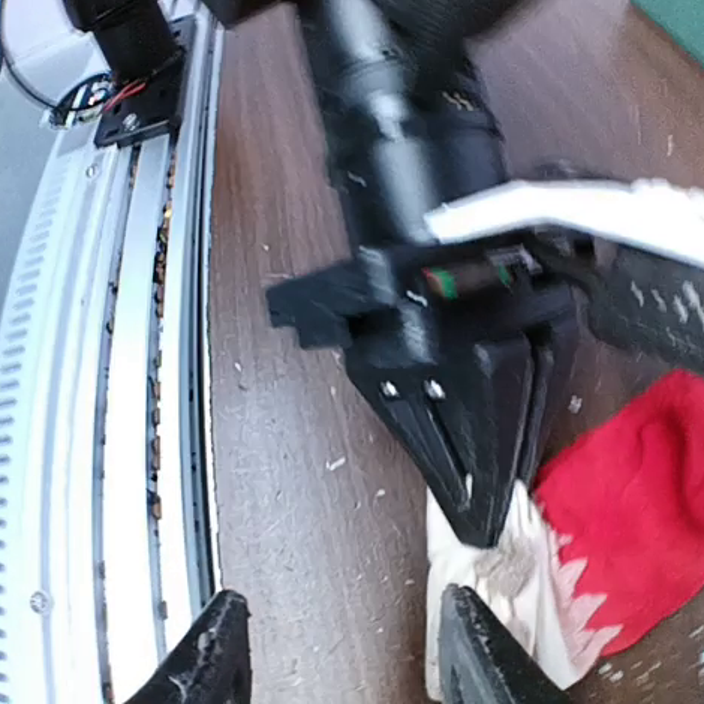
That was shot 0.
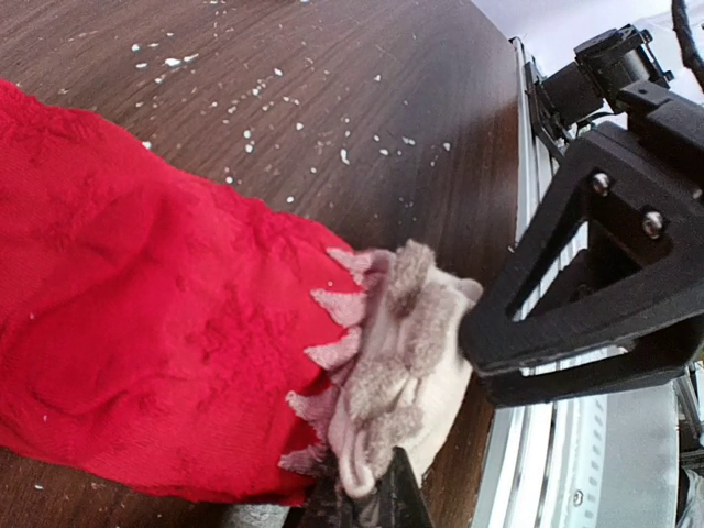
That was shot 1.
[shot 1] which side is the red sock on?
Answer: Left.
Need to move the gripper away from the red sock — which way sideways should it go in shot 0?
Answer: Left.
